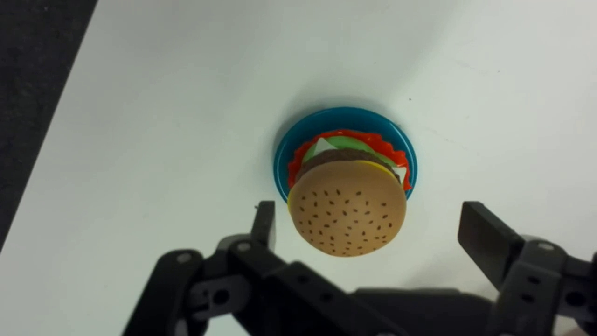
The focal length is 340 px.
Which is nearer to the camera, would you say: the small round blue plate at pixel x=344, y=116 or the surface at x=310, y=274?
The surface at x=310, y=274, by the look of it.
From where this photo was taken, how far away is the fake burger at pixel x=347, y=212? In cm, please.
18.5 cm.
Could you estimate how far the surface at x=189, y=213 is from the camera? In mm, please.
285 mm from the camera.
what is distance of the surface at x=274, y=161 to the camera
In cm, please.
Somewhere near 24.2 cm.
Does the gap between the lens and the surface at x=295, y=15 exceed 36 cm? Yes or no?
no
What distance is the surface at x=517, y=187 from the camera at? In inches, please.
The camera is 9.6 in from the surface at x=517, y=187.
